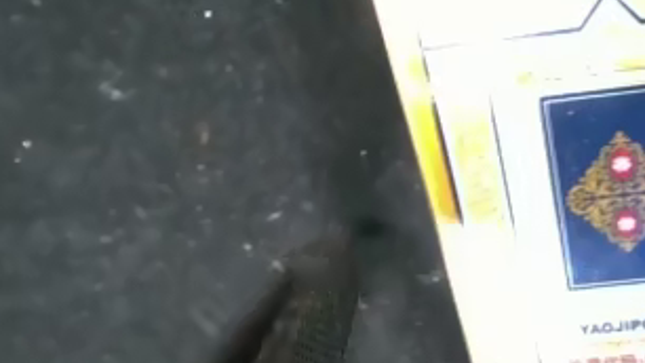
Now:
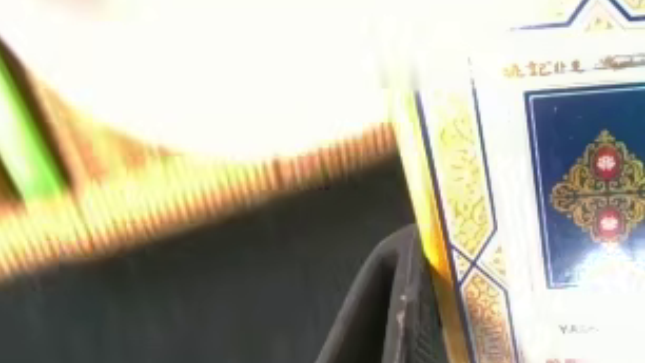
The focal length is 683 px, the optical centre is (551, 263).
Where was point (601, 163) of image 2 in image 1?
moved
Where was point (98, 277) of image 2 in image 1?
out of view
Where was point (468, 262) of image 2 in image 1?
moved
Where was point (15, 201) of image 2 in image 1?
out of view
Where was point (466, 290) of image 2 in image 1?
moved
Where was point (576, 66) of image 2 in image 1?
moved
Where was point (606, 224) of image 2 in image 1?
moved
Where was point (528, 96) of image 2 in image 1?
moved
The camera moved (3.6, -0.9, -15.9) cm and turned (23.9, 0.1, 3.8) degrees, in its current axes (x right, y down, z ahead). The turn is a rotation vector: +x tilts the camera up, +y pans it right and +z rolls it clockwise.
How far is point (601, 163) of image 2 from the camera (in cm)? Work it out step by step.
Same point in image 1: it moved, so can't triangulate
Depth ≈ 9.4 cm
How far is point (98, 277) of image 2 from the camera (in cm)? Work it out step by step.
Same point in image 1: out of view, so can't triangulate
Depth ≈ 26.6 cm
